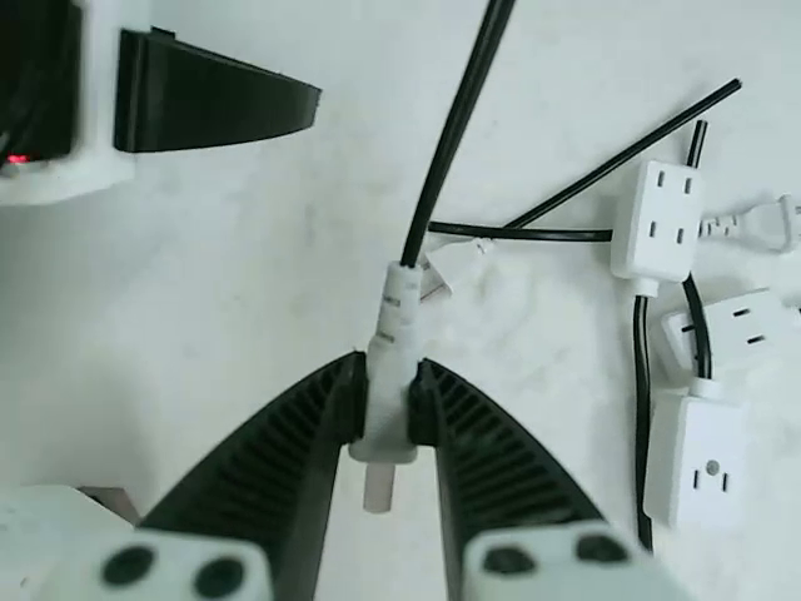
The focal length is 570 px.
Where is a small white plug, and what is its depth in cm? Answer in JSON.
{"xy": [448, 266], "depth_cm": 27.4}
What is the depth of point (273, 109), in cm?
15.1
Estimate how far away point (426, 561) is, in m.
0.24
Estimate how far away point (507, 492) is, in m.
0.09
